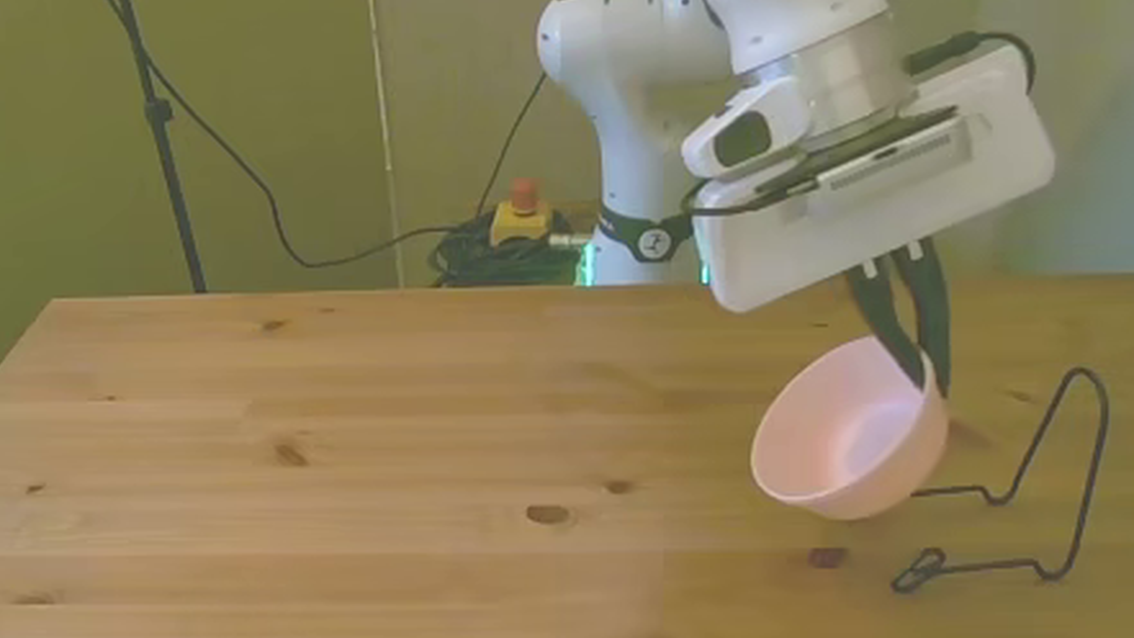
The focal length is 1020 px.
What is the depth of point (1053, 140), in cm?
55.4
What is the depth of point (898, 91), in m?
0.535
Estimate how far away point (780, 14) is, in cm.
52.9
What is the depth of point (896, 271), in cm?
58.3
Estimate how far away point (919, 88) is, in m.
0.564
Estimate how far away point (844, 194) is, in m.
0.567
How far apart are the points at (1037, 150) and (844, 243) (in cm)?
11.2
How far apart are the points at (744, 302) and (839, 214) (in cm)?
7.1
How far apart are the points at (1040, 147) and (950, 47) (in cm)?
7.3
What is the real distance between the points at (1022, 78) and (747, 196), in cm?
15.7
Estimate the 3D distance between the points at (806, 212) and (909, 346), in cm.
10.2
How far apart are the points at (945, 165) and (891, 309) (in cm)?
8.5
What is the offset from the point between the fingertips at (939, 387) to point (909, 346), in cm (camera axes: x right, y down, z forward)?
-2.5, -2.4, -1.6
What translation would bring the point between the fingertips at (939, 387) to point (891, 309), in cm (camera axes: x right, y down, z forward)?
-3.7, -4.5, -2.1
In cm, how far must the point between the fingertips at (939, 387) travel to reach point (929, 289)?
6.4
